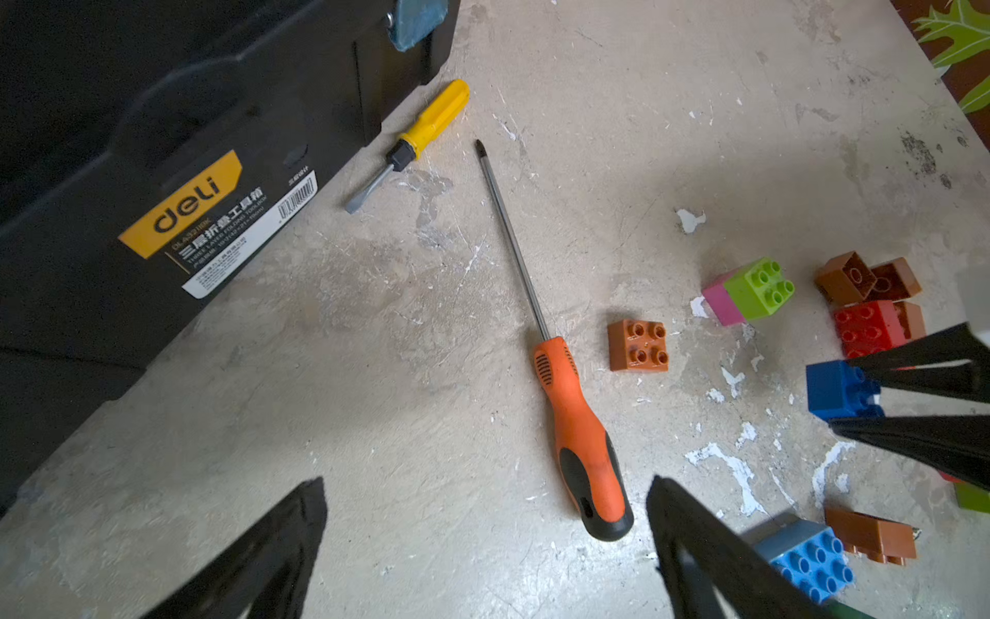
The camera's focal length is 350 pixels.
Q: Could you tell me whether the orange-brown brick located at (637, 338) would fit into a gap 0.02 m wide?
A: no
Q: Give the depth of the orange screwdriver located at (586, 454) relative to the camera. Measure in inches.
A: I'd say 7.6 in.
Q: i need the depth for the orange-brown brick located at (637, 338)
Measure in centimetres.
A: Around 23.4 cm.
